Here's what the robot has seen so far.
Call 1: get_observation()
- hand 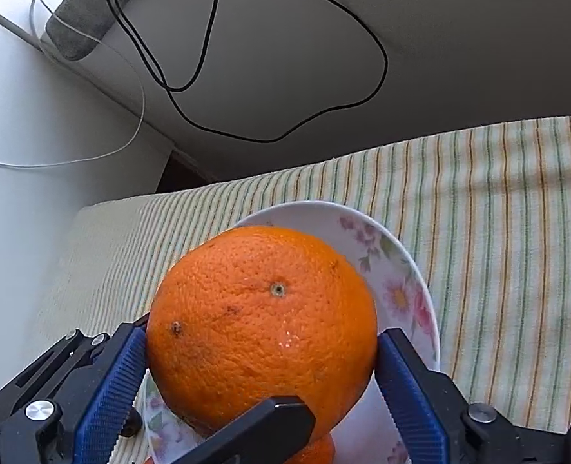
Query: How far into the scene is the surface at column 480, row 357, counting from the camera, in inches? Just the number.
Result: 5.9
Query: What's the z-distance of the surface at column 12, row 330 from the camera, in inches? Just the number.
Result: 18.1
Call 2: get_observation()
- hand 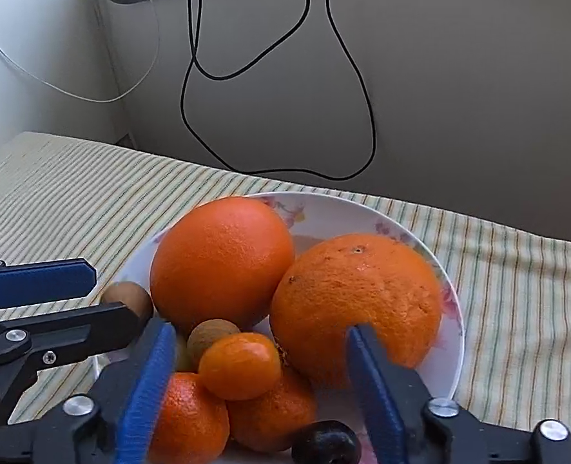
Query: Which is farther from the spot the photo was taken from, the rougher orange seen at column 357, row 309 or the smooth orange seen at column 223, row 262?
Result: smooth orange
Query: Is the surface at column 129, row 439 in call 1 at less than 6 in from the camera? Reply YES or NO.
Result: NO
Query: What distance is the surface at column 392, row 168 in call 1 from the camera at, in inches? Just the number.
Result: 8.7
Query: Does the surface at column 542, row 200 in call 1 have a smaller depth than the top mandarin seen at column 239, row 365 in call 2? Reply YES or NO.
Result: NO
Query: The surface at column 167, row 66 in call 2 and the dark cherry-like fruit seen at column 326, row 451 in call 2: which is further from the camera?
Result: surface at column 167, row 66 in call 2
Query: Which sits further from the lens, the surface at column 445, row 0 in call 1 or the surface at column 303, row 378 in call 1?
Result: surface at column 445, row 0 in call 1
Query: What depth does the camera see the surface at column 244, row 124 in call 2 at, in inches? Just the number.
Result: 21.4
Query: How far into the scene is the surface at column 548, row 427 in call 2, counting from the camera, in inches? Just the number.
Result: 2.5
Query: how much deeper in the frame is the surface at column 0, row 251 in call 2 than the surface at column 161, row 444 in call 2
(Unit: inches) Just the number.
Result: 6.0
